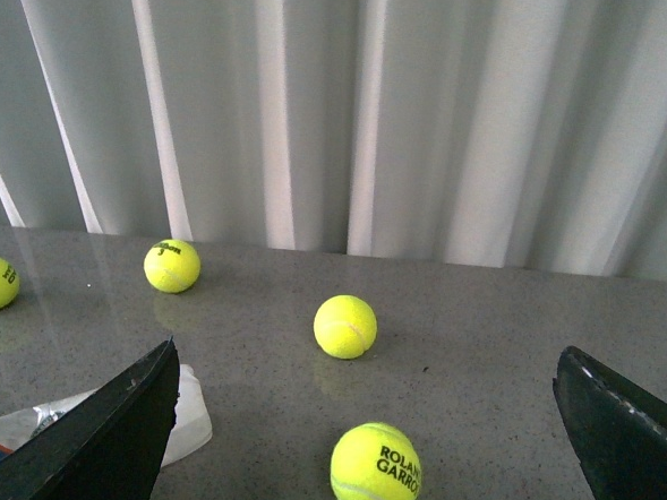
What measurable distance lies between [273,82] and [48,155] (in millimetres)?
380

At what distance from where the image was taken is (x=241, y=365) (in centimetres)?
47.5

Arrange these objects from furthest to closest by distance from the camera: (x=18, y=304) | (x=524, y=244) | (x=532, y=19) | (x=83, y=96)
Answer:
(x=524, y=244), (x=83, y=96), (x=18, y=304), (x=532, y=19)

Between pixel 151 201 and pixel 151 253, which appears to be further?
pixel 151 201

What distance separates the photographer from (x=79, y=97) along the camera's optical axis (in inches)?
23.44

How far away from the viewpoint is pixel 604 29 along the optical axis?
0.532 meters

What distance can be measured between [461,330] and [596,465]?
1.534ft

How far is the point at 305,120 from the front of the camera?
0.590 m

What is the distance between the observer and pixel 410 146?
605 millimetres

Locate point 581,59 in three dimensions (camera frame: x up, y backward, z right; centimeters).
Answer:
(23.1, -55.1, 30.0)

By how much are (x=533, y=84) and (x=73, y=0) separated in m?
0.566

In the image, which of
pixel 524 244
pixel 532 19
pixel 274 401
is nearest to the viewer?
pixel 274 401

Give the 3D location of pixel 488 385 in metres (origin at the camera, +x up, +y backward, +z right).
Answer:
(-0.139, -0.464, 0.159)

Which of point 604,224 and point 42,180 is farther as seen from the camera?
point 42,180

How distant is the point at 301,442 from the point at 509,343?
0.890 ft

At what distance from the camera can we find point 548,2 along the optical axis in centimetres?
49.7

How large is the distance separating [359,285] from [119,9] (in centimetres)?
46.7

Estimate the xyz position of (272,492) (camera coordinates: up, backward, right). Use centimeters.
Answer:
(-19.4, -35.5, -4.9)

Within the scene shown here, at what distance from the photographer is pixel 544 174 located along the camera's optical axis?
0.627 m

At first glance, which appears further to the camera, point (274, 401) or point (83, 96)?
point (83, 96)

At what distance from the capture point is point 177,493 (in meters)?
0.350

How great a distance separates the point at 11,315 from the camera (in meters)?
0.533

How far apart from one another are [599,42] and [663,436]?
1.977 ft
